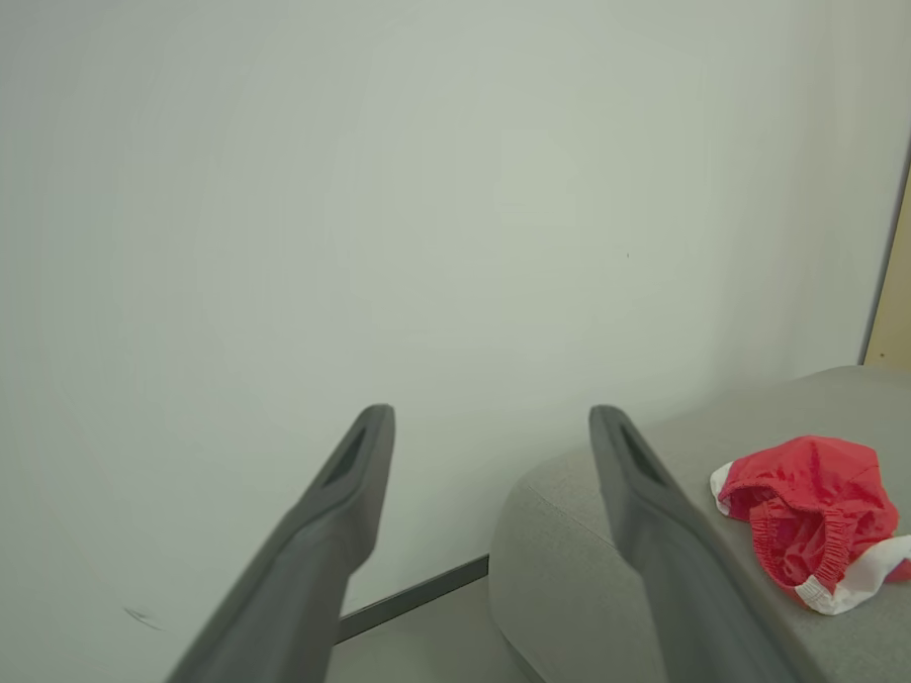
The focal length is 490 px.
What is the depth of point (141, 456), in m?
0.614
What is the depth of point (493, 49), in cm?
72.8
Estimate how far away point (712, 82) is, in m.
0.999
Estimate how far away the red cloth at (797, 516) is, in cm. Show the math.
Actual size: about 15.2 cm
Edges: (753, 546), (878, 464)
Apparent size = sqrt((878 - 753)^2 + (546 - 464)^2) = 149 px
Depth = focal length * actual size / apparent size = 490 * 15.2 / 149 = 50.0 cm
